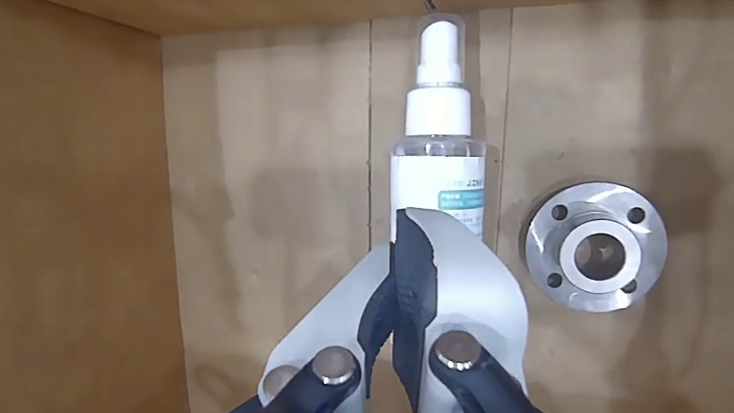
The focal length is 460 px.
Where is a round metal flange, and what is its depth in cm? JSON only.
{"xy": [596, 240], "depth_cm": 18.1}
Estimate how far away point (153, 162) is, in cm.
23.3
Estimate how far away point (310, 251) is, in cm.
23.2
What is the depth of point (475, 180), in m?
0.176
